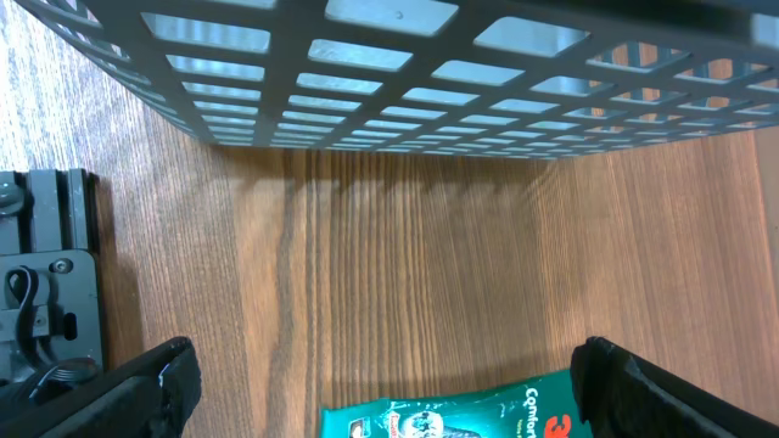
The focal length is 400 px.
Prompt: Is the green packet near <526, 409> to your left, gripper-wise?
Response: no

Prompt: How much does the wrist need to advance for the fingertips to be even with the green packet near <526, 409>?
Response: 0.166 meters

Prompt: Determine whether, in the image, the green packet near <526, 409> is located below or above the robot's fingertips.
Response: below

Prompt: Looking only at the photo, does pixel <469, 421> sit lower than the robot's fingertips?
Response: yes

